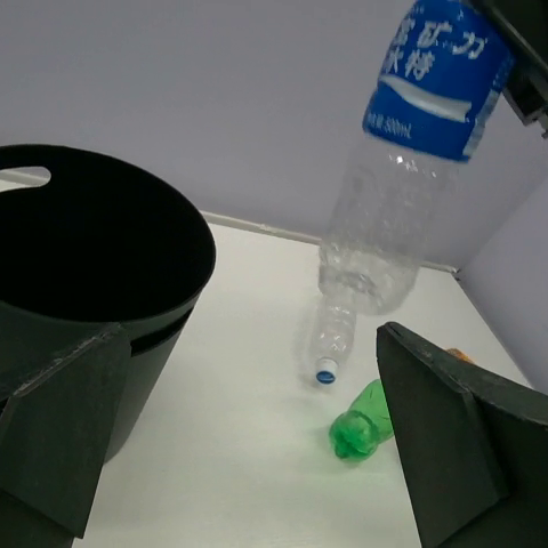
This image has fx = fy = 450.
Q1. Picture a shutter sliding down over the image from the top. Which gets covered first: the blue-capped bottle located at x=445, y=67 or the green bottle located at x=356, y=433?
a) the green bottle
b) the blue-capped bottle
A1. b) the blue-capped bottle

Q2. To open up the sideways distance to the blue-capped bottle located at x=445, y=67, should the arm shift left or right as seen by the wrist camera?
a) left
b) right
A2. a) left

